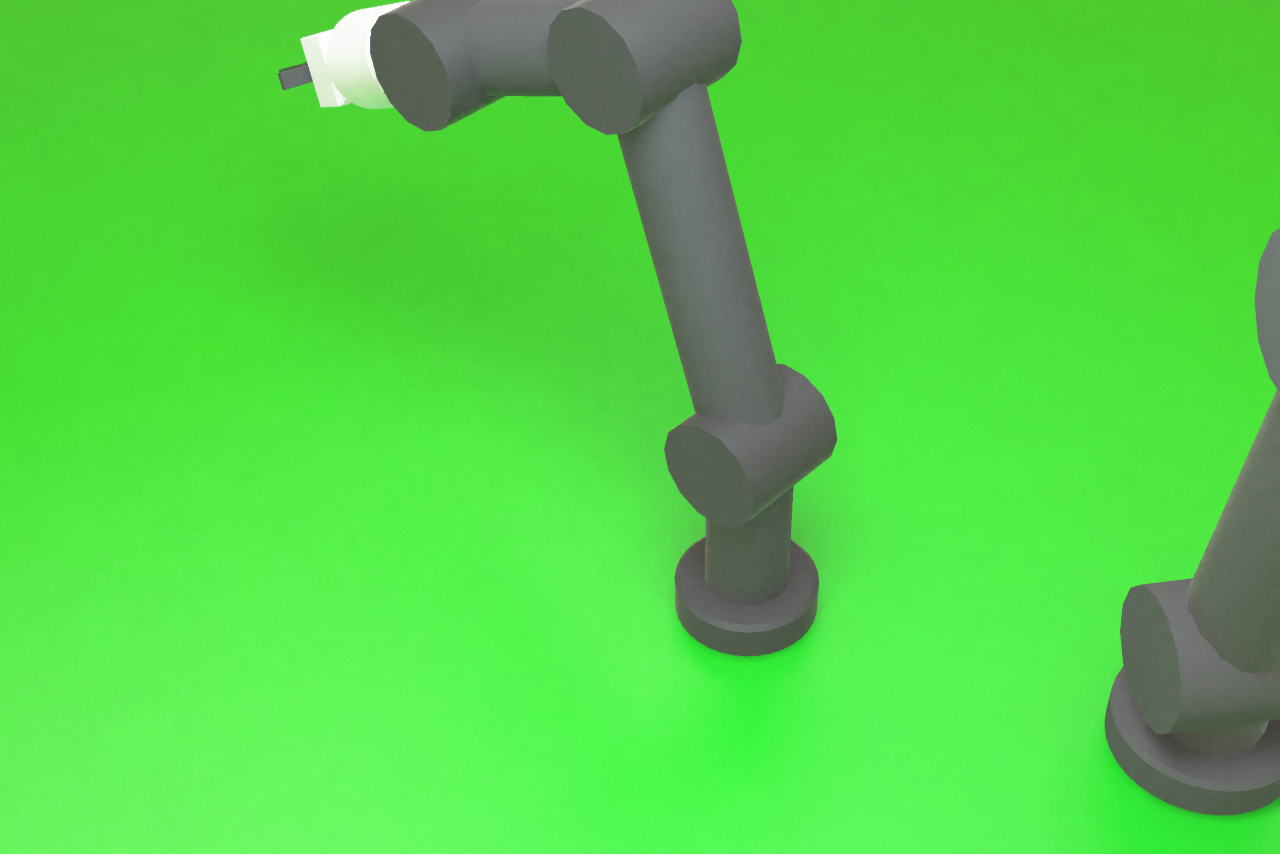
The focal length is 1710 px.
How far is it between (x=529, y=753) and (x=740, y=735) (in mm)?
154

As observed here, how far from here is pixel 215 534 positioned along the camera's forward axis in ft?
4.651

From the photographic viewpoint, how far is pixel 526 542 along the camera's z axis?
140.3 cm

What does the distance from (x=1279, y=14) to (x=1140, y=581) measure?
3.270 ft

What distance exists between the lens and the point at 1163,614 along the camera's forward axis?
44.60 inches

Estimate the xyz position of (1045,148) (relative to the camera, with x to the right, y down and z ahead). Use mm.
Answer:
(435, -299, 1836)

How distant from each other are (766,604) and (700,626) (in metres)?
0.053

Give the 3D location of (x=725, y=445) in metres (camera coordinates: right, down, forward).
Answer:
(0.059, 0.013, 1.175)

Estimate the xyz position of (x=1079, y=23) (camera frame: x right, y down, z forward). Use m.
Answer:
(0.525, -0.482, 2.041)

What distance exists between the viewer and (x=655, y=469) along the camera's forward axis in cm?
146.6

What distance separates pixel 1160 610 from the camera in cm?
113.7

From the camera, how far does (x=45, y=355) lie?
1602 millimetres

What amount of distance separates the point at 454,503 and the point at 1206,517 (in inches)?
24.56

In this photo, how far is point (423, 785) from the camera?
1221 mm

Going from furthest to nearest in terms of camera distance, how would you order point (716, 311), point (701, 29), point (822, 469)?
point (822, 469) > point (716, 311) > point (701, 29)

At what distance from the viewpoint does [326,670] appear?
130.4 cm

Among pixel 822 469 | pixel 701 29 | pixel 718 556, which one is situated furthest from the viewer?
pixel 822 469

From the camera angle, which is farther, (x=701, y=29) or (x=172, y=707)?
(x=172, y=707)

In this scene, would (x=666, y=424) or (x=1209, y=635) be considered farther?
(x=666, y=424)

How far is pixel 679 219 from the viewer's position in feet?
3.672

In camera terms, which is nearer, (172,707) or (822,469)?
(172,707)

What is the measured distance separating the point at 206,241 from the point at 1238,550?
1092 mm

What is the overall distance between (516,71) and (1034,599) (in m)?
0.582
